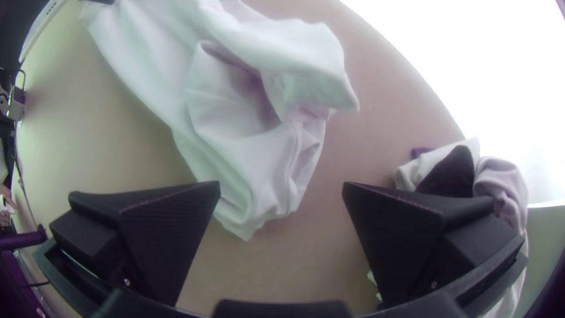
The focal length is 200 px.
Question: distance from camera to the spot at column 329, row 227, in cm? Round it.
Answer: 21

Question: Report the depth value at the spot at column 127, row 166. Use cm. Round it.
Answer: 19

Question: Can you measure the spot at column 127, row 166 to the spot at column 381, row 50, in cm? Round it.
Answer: 39

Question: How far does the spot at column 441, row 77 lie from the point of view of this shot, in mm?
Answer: 282

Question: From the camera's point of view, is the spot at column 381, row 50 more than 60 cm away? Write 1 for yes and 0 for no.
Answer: 0

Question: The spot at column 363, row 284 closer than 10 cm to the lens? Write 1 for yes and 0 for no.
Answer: 0

